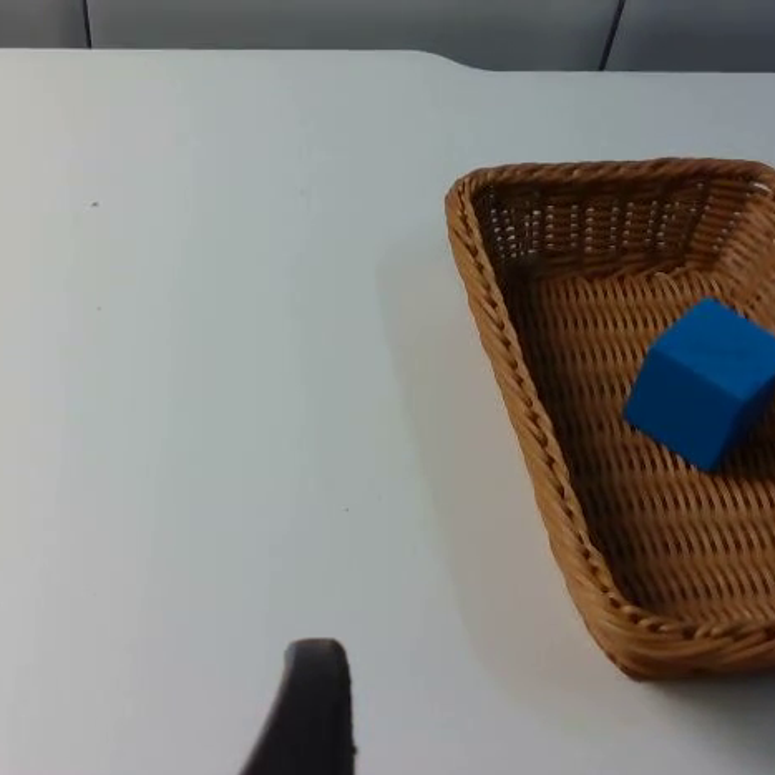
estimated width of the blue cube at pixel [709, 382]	62 millimetres.
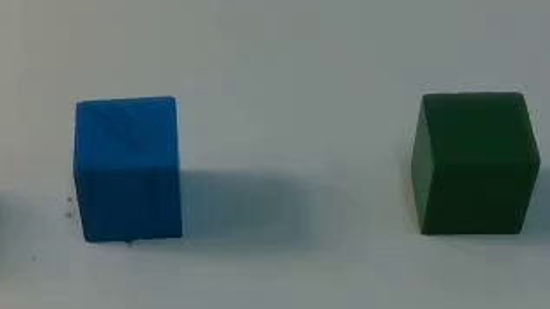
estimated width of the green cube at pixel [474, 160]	64 millimetres.
